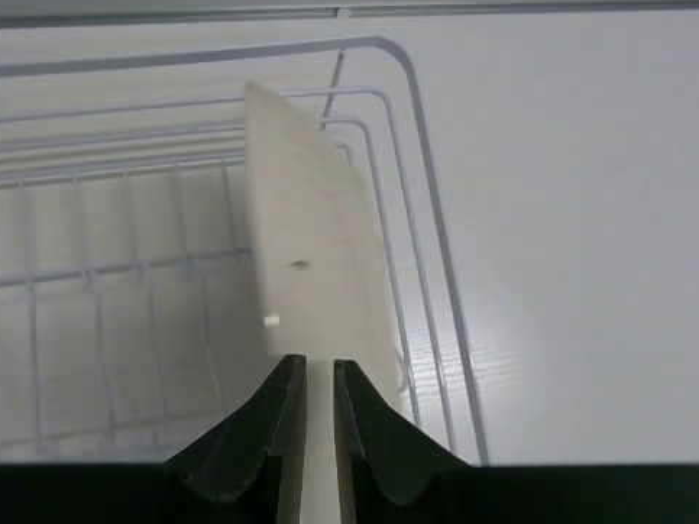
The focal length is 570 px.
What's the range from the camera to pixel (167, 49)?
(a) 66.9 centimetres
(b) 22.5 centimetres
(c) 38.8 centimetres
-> (c)
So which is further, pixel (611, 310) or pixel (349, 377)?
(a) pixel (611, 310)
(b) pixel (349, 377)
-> (a)
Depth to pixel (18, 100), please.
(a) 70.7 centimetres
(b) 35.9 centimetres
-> (b)
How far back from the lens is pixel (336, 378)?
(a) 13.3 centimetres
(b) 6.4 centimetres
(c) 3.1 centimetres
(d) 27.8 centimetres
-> (a)
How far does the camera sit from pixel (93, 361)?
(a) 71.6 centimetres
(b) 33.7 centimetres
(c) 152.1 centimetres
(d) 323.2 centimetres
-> (b)
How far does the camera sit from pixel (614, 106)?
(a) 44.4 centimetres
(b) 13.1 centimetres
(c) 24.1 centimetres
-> (a)
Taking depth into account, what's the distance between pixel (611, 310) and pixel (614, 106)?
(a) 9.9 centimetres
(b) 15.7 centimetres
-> (b)
